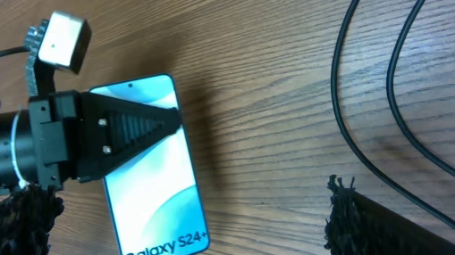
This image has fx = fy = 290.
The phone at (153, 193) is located 160 mm from the end effector's fingertips.
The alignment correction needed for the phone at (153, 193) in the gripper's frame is 36 mm to the left and 104 mm down.
